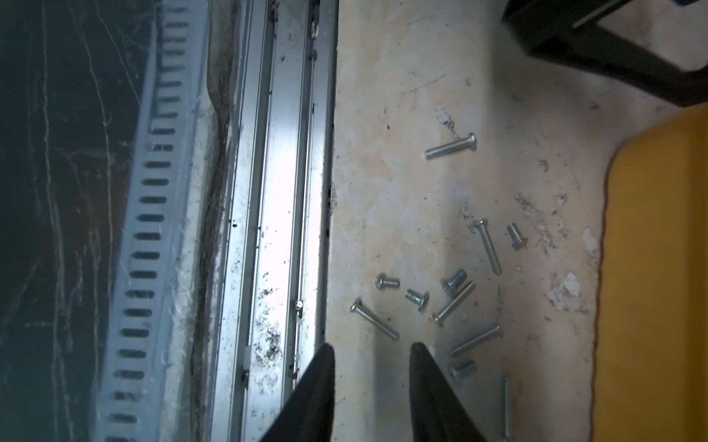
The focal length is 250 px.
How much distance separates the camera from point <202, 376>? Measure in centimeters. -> 15.0 centimeters
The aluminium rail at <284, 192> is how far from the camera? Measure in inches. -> 6.6 inches
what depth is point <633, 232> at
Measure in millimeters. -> 138 millimeters
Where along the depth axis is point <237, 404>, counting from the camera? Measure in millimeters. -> 149 millimeters
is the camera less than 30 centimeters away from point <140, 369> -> yes
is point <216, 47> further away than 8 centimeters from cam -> yes
